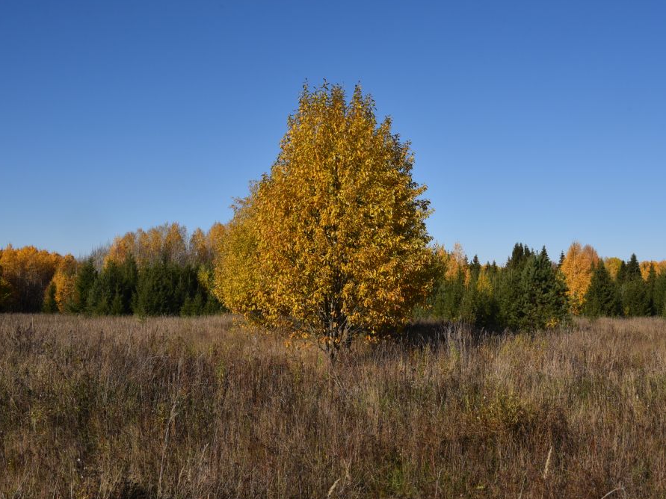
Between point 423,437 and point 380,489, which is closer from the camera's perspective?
point 380,489

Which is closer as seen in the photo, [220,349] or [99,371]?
[99,371]

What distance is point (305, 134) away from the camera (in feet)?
33.9

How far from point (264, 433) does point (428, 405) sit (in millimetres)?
2044

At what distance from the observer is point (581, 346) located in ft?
37.2

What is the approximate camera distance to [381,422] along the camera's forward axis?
580cm

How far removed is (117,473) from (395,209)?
7328mm

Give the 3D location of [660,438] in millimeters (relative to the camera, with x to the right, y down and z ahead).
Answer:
(3387, 1953, 5599)

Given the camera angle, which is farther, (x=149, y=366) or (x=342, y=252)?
(x=342, y=252)

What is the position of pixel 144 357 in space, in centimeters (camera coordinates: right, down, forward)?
(-293, 168, 847)

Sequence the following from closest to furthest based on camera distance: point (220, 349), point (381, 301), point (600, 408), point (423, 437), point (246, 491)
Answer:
point (246, 491)
point (423, 437)
point (600, 408)
point (381, 301)
point (220, 349)

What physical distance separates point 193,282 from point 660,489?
42.6m

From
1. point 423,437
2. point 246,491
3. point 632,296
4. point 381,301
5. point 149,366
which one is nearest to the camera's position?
point 246,491

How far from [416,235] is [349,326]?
224 cm

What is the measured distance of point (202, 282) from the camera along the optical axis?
44240 millimetres

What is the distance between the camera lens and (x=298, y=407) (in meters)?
6.39

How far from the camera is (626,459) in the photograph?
497cm

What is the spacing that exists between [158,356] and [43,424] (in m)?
2.98

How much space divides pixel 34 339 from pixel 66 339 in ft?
2.11

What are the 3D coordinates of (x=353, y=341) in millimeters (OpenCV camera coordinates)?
(475, 2088, 12300)

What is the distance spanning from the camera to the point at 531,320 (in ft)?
65.3

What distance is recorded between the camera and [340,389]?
6.96m

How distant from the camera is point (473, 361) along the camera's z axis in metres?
8.33
